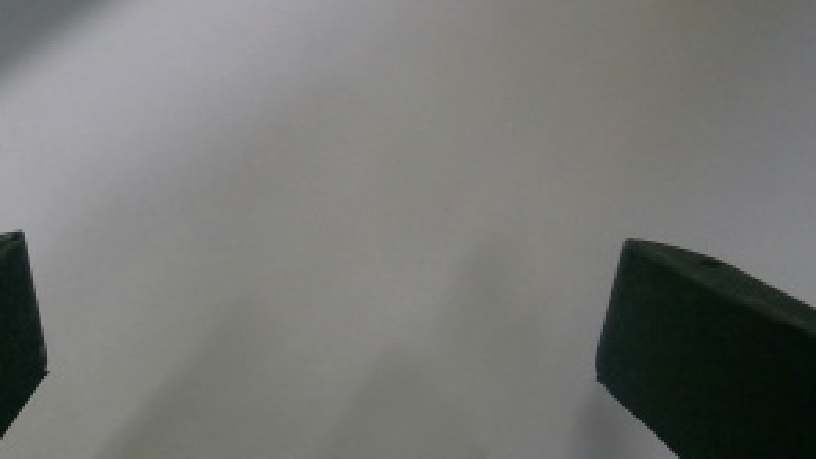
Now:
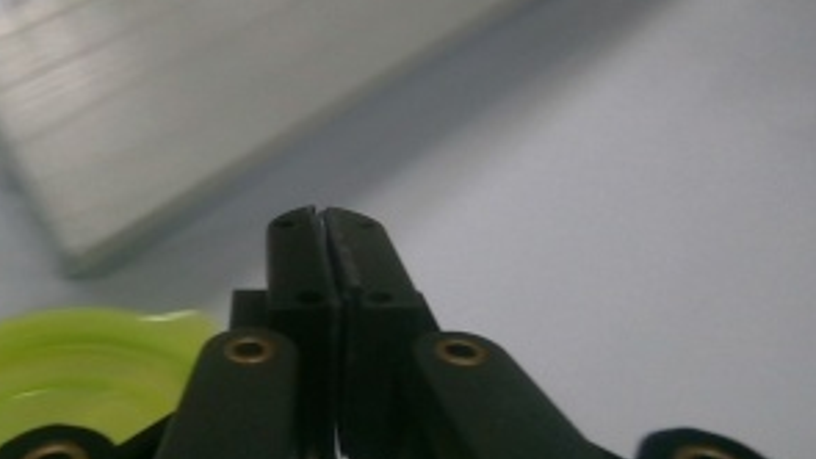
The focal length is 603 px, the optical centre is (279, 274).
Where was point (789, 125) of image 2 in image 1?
out of view
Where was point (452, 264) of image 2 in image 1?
[174, 80]
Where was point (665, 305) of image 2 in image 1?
[457, 92]
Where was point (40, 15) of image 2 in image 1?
out of view
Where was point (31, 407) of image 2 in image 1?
out of view
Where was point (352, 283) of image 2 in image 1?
on the gripper
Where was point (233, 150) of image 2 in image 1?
out of view
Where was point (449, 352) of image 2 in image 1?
on the gripper
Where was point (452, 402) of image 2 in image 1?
on the gripper
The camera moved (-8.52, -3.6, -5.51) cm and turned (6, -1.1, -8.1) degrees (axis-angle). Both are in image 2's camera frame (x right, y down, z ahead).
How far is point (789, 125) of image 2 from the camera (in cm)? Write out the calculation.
Match in image 1: out of view, so can't triangulate
Estimated depth ≈ 26.6 cm
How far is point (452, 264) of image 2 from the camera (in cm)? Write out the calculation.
Match in image 1: (174, 80)
Lens distortion: small
Corrected for the turn = (174, 80) rotated by (-6, 1.1, 8.1) degrees = (212, 136)
Parallax in x = 212 − 452 = -240 px
Pixels from centre = 212 − 279 = -67 px
Depth = (focal length × move right − pixels from centre × move ahead) / parallax = (603 × (-8.52) − (-67) × (-5.51)) / (-240) = (-5137.56 − 369.17) / (-240) = -5506.73 / (-240) = 22.9 cm
